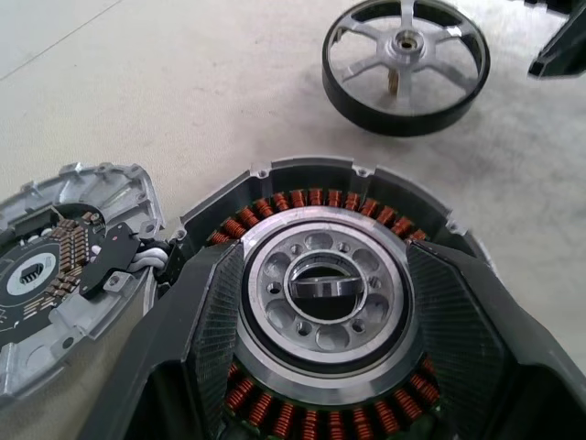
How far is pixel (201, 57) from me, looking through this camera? 22.0 centimeters.
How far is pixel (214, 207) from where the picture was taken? 12.1 centimeters.
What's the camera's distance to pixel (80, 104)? 19.3 centimeters.
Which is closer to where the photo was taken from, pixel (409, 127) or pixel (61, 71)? Pixel (409, 127).
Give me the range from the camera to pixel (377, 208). 12.8 centimeters.
